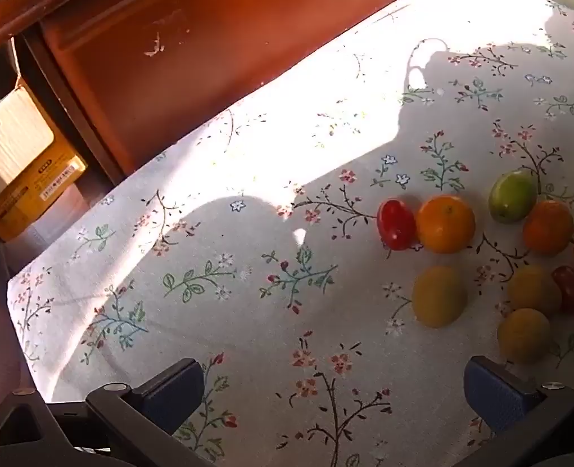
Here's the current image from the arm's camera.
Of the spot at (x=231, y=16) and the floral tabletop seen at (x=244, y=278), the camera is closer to the floral tabletop seen at (x=244, y=278).
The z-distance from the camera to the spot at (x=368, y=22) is 14.3 in.
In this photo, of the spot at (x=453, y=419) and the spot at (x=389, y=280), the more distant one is the spot at (x=389, y=280).
